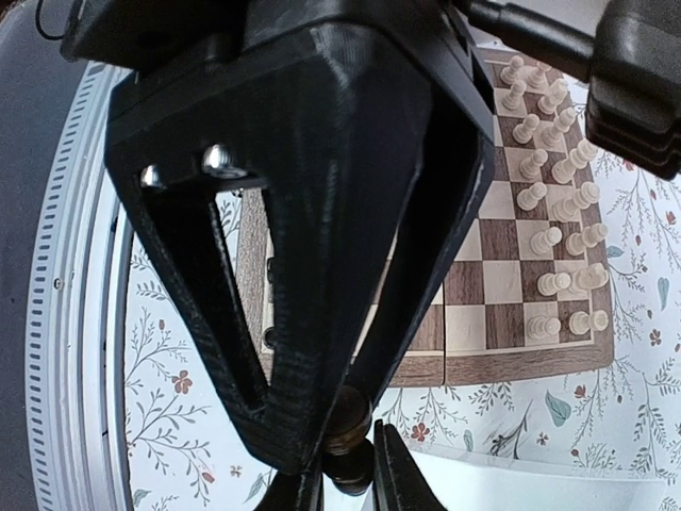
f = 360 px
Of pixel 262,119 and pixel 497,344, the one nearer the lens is pixel 262,119.
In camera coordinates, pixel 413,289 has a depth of 3.3 inches.
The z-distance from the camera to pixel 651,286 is 9.9 inches.
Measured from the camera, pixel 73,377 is 10.0 inches away.
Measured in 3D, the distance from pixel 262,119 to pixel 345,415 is 2.5 inches.
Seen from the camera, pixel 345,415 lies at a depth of 3.0 inches.
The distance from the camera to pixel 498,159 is 10.1 inches.
